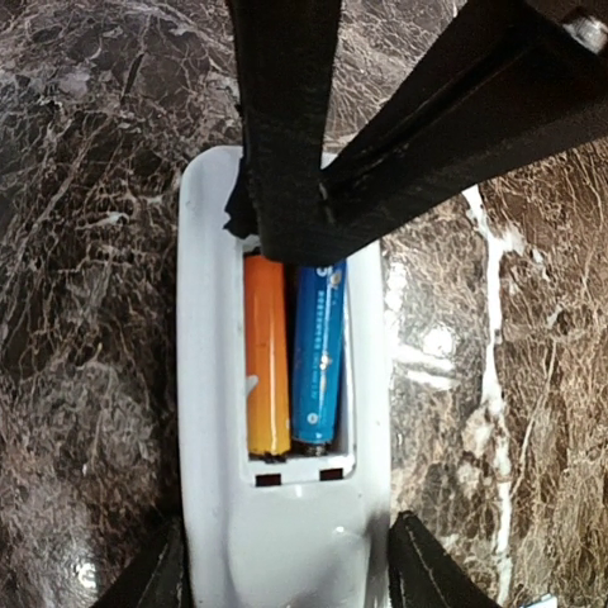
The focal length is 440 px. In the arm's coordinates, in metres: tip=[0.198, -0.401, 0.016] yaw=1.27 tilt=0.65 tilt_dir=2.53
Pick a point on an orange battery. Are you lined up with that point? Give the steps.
Orange battery: at (264, 290)
Going straight down, the gripper lands at: (291, 536)
Gap right in the image: about -0.008 m
Gap up in the image: about 0.055 m
Image right, in the arm's axes = (cos(yaw), sin(yaw)) = (cos(1.27), sin(1.27)) = (0.296, 0.955)
Image up, in the arm's axes = (-sin(yaw), cos(yaw)) = (-0.955, 0.296)
Move = gap right * image right + gap up * image up = -0.008 * (0.296, 0.955) + 0.055 * (-0.955, 0.296) = (-0.055, 0.009) m
Goal = tip + move = (0.198, -0.401) + (-0.055, 0.009) = (0.143, -0.392) m
Length of the move = sqrt((-0.055)^2 + 0.009^2) = 0.056 m
Lined up (within 0.02 m)? 0.056 >= 0.02, so no
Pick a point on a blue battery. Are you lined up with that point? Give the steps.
Blue battery: at (321, 294)
Going straight down, the gripper lands at: (291, 536)
Gap right in the image: about 0.005 m
Gap up in the image: about 0.055 m
Image right, in the arm's axes = (cos(yaw), sin(yaw)) = (cos(1.27), sin(1.27)) = (0.296, 0.955)
Image up, in the arm's axes = (-sin(yaw), cos(yaw)) = (-0.955, 0.296)
Move = gap right * image right + gap up * image up = 0.005 * (0.296, 0.955) + 0.055 * (-0.955, 0.296) = (-0.051, 0.021) m
Goal = tip + move = (0.198, -0.401) + (-0.051, 0.021) = (0.147, -0.380) m
Length of the move = sqrt((-0.051)^2 + 0.021^2) = 0.055 m
Lined up (within 0.02 m)? 0.055 >= 0.02, so no
